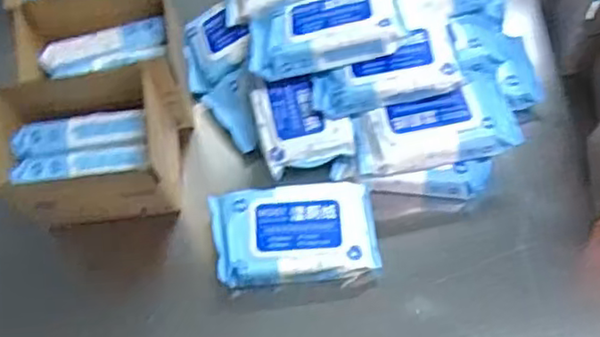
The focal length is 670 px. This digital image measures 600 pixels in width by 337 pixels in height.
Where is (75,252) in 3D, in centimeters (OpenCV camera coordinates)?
(-27.5, 10.4, 84.1)

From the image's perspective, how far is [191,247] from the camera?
82.7cm

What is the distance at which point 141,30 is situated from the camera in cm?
80.6

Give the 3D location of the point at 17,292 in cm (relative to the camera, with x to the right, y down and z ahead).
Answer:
(-32.9, 14.6, 80.3)

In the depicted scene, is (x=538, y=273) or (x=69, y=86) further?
(x=69, y=86)

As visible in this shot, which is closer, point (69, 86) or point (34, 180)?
point (34, 180)

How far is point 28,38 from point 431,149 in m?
0.483

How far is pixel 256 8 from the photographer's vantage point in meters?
0.844

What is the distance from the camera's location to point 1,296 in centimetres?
79.5

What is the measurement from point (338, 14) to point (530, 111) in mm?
295

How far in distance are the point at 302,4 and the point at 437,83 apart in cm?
19.3

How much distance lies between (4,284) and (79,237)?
0.322ft

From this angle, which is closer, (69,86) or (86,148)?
(86,148)

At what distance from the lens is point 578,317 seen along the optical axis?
72.1cm

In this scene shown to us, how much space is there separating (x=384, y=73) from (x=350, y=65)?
0.041m

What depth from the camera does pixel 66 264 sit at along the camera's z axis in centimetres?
83.6

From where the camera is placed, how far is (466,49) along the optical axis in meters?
0.815

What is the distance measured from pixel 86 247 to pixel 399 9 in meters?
0.482

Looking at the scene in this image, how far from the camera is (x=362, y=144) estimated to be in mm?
787

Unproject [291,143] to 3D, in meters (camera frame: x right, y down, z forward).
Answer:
(-0.008, -0.030, 0.797)

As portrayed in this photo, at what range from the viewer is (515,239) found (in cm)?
76.1
